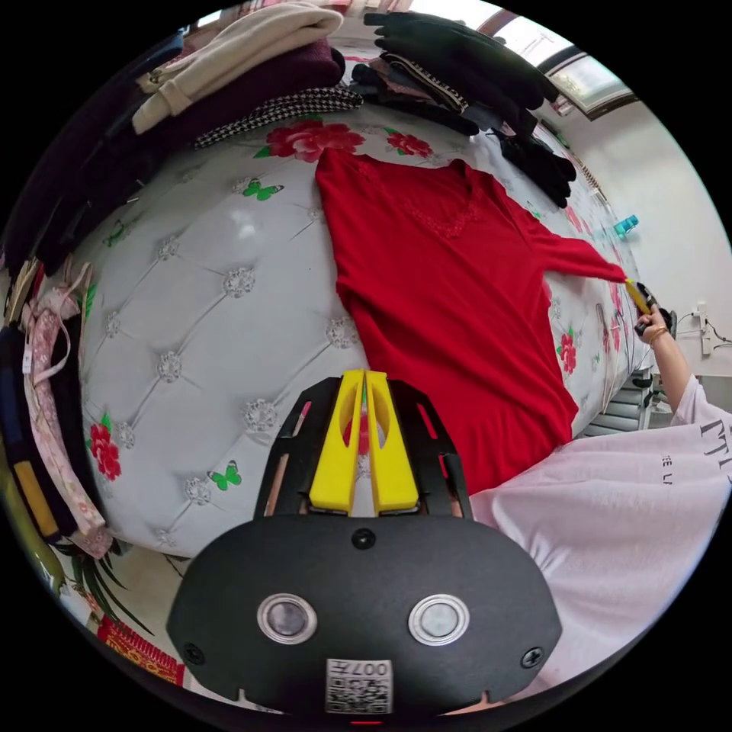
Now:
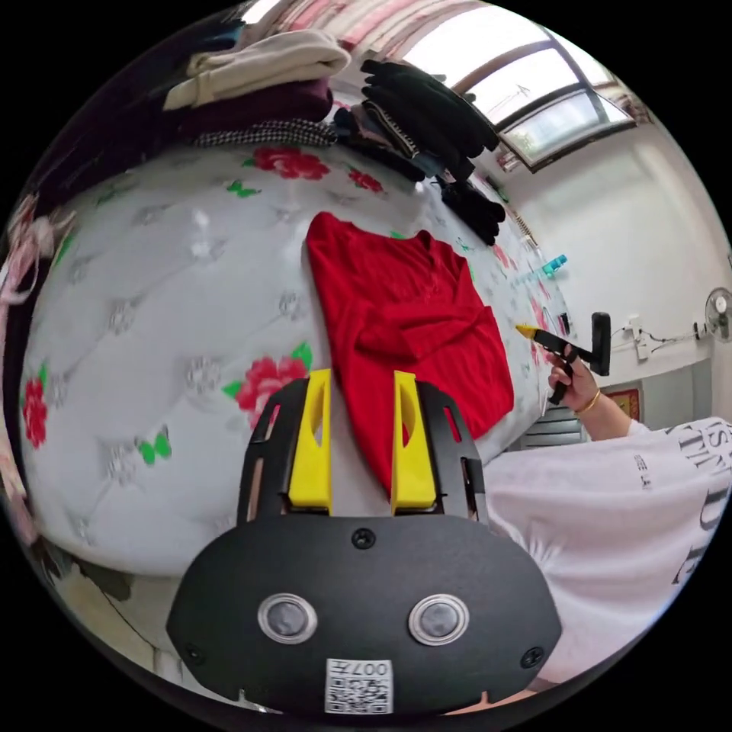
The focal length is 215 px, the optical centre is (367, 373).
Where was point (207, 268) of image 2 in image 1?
[242, 299]
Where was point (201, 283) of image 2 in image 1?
[240, 318]
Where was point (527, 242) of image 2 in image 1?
[596, 196]
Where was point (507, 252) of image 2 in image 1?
[579, 213]
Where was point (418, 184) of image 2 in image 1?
[472, 138]
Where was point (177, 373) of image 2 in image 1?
[236, 414]
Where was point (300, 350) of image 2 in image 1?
hidden
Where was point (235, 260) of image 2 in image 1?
[270, 284]
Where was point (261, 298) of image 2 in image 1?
[306, 326]
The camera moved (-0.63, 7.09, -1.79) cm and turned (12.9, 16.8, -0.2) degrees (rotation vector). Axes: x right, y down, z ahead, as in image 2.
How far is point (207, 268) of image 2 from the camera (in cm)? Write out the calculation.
Same point in image 1: (242, 299)
Lens distortion: too large to triangulate
Depth by eye ≈ 16.3 cm
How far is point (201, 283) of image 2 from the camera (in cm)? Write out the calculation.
Same point in image 1: (240, 318)
Lens distortion: too large to triangulate
Depth by eye ≈ 15.9 cm
